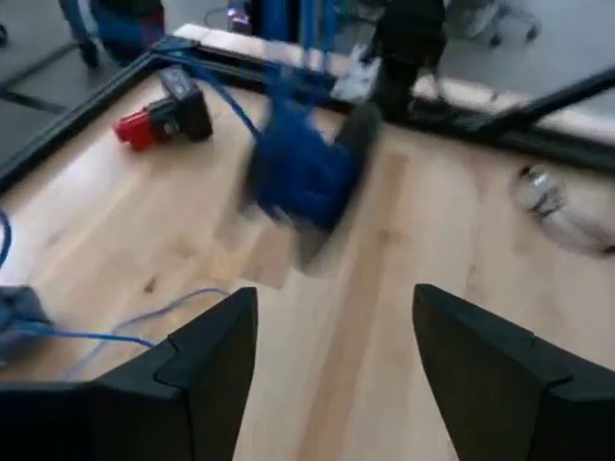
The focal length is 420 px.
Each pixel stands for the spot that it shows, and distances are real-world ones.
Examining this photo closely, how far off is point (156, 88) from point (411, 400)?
538mm

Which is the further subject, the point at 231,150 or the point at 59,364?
the point at 231,150

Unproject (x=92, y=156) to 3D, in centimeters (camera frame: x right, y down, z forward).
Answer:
(-25.9, -8.9, 49.1)

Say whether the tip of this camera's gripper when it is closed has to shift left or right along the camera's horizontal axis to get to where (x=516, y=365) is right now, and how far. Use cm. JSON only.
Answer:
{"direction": "right", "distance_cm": 2.5}

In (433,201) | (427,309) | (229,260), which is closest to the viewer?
(427,309)

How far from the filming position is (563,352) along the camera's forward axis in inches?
2.73

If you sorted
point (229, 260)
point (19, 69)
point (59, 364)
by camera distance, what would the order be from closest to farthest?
point (59, 364) → point (229, 260) → point (19, 69)

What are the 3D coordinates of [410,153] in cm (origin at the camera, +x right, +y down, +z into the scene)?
(13.8, -10.4, 56.3)

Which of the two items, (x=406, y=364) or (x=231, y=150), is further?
(x=231, y=150)

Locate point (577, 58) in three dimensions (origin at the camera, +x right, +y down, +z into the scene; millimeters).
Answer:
(1768, -1130, 2754)

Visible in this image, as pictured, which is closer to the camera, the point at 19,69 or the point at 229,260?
the point at 229,260

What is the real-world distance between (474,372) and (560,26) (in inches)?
152.54

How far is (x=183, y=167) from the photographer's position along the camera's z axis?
0.496 m

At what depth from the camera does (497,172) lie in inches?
21.70

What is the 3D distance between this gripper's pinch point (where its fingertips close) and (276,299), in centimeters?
27.9

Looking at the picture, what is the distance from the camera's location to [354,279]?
407 millimetres

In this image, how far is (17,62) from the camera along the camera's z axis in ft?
6.907

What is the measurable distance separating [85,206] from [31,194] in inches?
2.50

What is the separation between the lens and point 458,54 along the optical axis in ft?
8.619

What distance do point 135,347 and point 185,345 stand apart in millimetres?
299

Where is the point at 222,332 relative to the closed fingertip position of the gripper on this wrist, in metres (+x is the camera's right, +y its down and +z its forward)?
(-0.023, -0.001, -0.033)

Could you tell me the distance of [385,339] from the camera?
36.5 centimetres

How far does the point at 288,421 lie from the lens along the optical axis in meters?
0.309

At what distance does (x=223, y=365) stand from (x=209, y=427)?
10 mm

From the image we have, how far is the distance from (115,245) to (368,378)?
270 mm

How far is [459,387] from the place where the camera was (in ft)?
0.266

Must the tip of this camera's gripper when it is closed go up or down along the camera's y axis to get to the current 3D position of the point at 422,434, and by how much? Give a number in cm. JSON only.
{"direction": "down", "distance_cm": 13.5}
